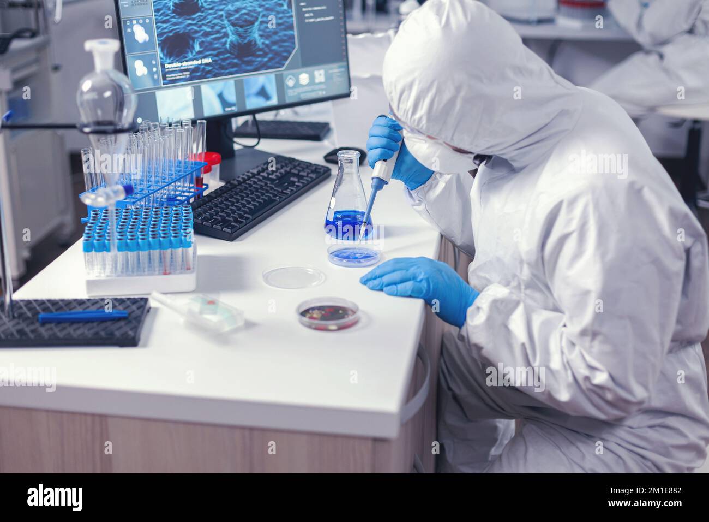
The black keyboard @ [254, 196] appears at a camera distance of 2.08 m.
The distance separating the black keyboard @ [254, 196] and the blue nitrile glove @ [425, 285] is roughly 0.49 m.
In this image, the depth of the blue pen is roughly 1.62 m.
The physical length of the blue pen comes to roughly 0.13 m.
